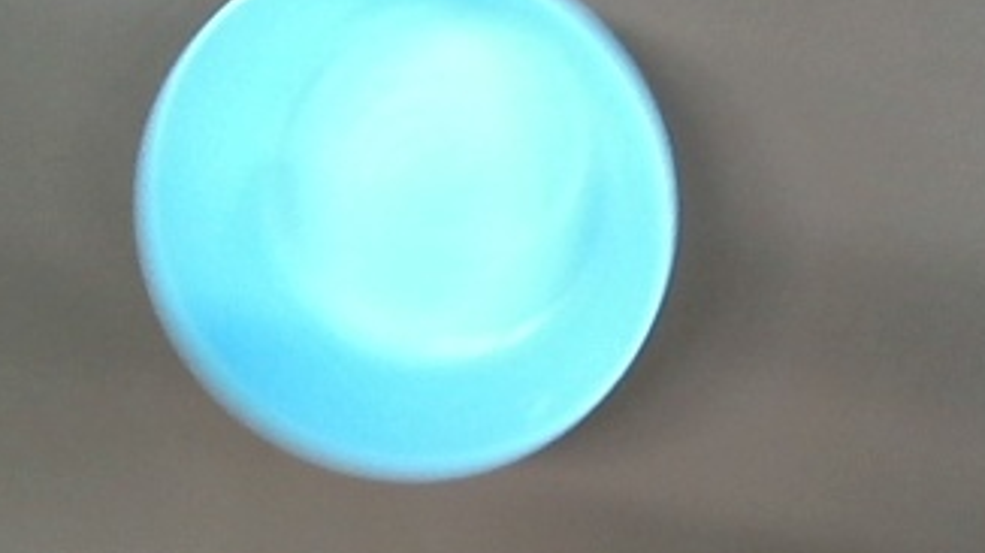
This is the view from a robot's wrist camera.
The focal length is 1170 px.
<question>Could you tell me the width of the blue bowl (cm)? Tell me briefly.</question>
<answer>In reality, the blue bowl is 12.0 cm wide.</answer>
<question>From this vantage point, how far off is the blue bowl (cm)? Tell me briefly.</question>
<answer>Seen from the camera, the blue bowl lies at a depth of 29.7 cm.</answer>
